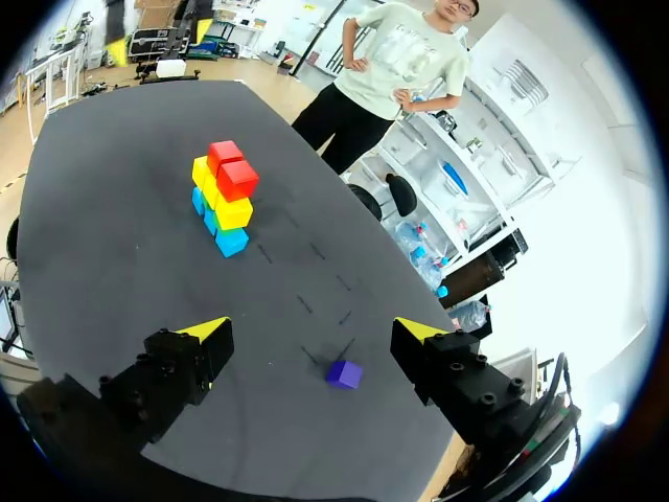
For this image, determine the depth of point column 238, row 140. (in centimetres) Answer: Approximately 41.0 centimetres.
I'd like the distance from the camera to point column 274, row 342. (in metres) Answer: Approximately 0.247 metres.
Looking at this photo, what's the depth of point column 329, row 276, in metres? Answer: Approximately 0.347 metres.
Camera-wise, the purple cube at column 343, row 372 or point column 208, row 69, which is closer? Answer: The purple cube at column 343, row 372.
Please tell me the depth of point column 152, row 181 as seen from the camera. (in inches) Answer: Approximately 10.2 inches.
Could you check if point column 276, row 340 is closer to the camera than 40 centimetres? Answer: Yes.
